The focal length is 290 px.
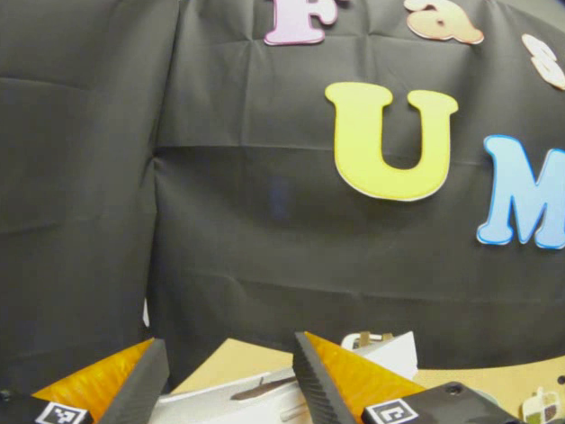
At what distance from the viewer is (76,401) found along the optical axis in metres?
0.06

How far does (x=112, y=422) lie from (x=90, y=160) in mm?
768

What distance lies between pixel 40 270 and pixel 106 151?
0.41 meters

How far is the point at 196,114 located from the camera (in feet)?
2.67

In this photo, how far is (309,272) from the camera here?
0.73m

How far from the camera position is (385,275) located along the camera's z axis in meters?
0.69

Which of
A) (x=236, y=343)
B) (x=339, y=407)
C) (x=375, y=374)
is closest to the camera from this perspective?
(x=339, y=407)

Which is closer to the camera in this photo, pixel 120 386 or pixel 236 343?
pixel 120 386

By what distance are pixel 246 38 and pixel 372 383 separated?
3.269ft

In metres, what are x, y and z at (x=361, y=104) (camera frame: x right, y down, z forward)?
(0.214, -0.308, 0.677)

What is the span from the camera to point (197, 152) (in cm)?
80.9

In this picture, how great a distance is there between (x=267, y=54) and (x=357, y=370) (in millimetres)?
892

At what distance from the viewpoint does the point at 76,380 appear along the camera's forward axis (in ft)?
0.25

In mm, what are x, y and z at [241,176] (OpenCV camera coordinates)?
(-110, -109, 770)

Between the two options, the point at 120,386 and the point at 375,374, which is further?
the point at 375,374

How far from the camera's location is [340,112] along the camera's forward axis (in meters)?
0.69

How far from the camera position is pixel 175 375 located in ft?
2.89

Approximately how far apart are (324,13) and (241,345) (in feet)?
3.82

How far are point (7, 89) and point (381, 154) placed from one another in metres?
0.91

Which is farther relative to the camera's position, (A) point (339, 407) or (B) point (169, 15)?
(B) point (169, 15)

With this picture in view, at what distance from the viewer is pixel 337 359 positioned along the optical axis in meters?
0.12

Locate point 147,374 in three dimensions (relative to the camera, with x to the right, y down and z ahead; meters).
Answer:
(-0.056, 0.083, 0.098)

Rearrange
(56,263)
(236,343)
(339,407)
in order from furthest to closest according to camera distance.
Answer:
(236,343) > (56,263) > (339,407)
